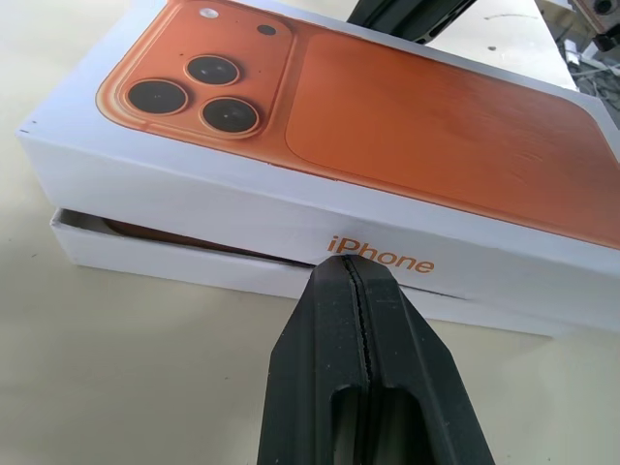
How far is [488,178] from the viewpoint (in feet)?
0.34

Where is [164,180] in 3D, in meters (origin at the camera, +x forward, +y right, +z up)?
(0.085, -0.033, 0.012)

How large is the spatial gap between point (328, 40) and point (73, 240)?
0.338 feet

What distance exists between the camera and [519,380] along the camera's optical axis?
0.423 feet

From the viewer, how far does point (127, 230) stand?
0.10m

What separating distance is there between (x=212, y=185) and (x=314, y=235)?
2.7cm

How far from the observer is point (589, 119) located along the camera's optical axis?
0.15 meters

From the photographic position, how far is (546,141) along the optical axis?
0.13m

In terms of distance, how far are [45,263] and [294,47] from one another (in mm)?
104

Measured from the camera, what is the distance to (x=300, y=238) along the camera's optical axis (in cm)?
9.6

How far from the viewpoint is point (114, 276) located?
4.71 inches

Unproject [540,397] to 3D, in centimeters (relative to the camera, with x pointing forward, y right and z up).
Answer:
(12.7, 7.7, -5.5)

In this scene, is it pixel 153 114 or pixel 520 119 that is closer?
pixel 153 114

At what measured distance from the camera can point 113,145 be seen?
84 millimetres

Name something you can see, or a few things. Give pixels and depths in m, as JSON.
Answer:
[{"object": "white box", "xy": [175, 263], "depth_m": 0.112}, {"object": "phone", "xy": [185, 243], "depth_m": 0.107}]

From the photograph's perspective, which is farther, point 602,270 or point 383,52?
point 383,52

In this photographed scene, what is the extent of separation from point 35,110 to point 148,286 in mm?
57
